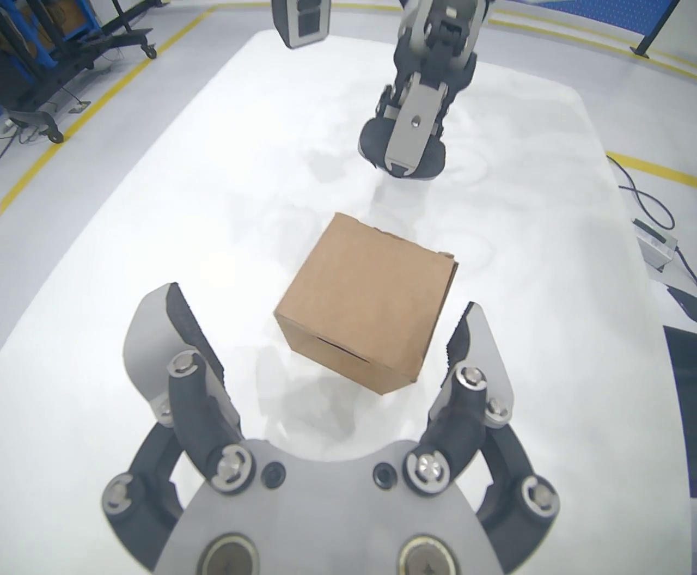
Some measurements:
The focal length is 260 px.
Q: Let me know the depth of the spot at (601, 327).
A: It's 0.224 m away.
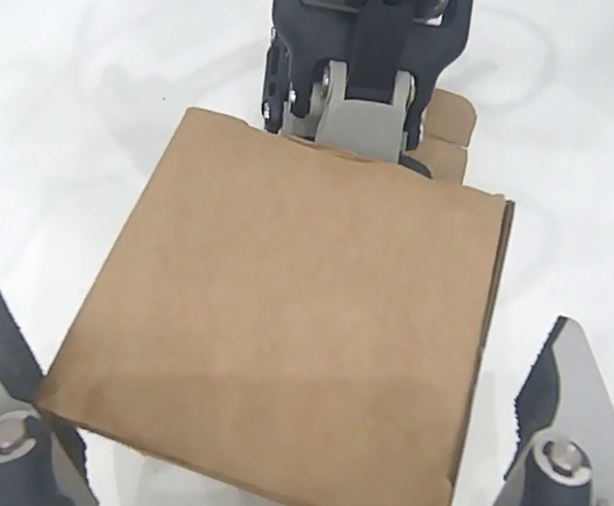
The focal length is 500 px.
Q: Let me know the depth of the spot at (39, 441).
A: It's 0.073 m away.
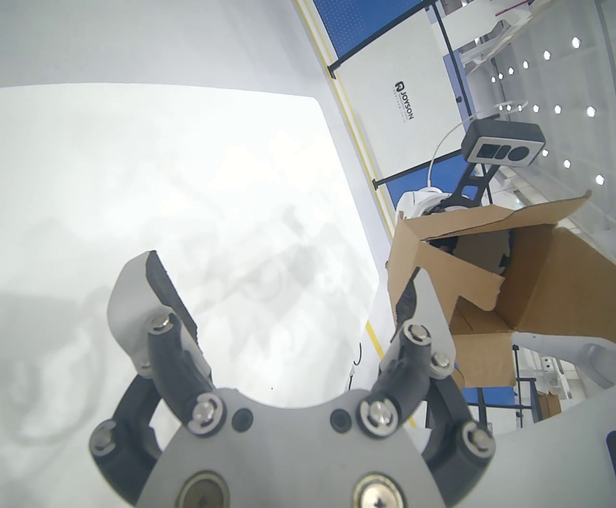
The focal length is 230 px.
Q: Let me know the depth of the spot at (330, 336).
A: It's 0.475 m away.
